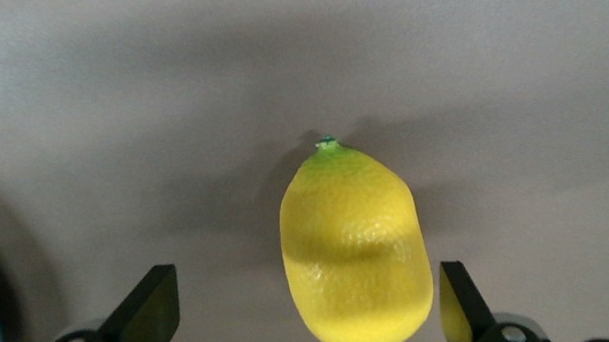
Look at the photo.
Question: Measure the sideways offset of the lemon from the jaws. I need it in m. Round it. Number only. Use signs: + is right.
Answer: 0.02

